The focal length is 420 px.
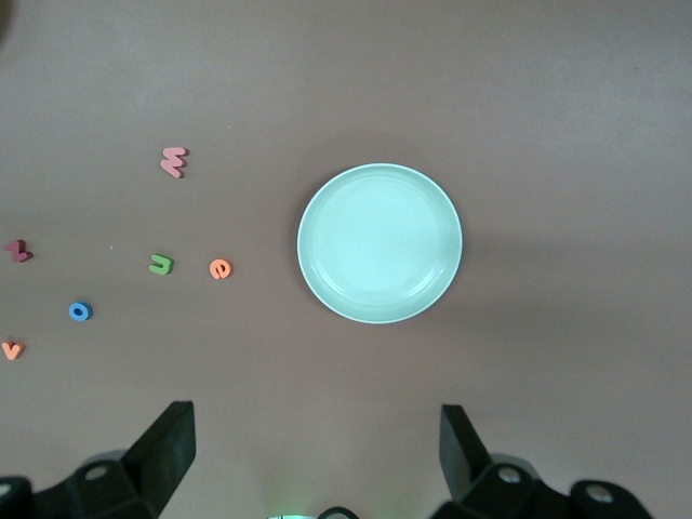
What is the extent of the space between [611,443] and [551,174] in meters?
0.421

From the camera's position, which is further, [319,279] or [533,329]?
[533,329]

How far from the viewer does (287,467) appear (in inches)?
24.78

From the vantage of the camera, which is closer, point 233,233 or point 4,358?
point 233,233

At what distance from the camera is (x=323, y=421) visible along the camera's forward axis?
605mm

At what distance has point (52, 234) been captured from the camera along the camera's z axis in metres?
0.521

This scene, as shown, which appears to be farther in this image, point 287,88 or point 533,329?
point 533,329

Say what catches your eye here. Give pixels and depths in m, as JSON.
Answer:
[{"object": "green plate", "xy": [380, 242], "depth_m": 0.525}]

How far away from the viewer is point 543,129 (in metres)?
0.494

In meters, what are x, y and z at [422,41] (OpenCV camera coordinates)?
(0.082, -0.246, 0.466)

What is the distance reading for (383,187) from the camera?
0.502 metres

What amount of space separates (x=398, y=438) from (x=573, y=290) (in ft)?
1.060

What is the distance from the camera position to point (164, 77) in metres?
0.472

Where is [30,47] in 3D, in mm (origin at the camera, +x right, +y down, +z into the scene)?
(-354, -239, 462)

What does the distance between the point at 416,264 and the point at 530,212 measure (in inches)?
6.12

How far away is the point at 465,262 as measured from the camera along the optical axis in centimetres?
53.8

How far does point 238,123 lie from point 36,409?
0.501m

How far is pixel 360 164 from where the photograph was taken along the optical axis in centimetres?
50.3
